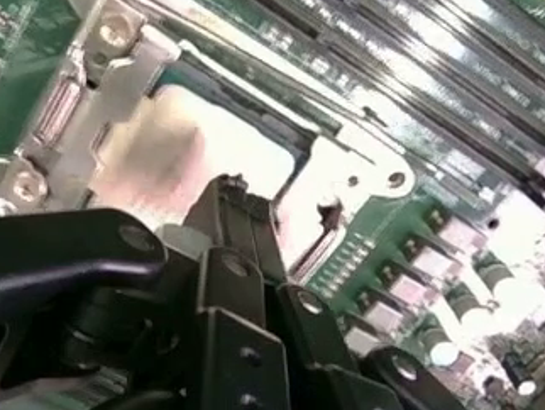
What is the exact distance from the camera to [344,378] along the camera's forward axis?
4.02 inches

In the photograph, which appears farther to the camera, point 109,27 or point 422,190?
point 422,190

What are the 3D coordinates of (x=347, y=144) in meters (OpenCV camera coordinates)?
(0.018, -0.015, 0.176)

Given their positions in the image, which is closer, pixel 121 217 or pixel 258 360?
pixel 258 360

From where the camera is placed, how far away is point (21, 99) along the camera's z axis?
0.162 m

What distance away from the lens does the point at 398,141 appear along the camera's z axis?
179 millimetres

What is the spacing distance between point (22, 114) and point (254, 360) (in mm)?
102

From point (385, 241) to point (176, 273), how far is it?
0.282 feet

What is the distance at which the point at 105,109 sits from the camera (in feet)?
0.521

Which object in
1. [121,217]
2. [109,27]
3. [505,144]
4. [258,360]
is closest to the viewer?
[258,360]

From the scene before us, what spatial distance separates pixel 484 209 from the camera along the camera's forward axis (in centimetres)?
19.2

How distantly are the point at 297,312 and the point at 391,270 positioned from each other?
76 mm

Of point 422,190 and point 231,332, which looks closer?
point 231,332

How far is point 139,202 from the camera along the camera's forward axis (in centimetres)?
16.9

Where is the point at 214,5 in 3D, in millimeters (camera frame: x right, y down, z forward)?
(-14, -46, 158)

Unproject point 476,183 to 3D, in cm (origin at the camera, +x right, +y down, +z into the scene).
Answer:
(5.3, -0.5, 18.8)

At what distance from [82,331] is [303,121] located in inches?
3.40

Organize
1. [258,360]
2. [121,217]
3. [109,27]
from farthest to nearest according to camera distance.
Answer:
[109,27] → [121,217] → [258,360]

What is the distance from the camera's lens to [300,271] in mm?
186

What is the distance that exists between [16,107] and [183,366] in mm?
98

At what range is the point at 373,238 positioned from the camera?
19.2 cm

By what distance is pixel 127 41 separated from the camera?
0.155 meters

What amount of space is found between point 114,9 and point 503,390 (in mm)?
167
